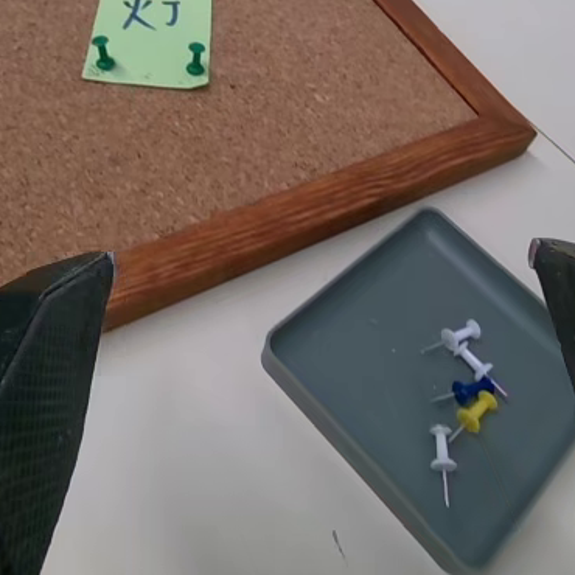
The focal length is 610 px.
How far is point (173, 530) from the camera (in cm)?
16.6
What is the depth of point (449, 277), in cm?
22.4
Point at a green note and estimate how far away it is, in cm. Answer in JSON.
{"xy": [148, 24], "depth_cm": 26.4}
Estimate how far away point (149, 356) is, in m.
0.191
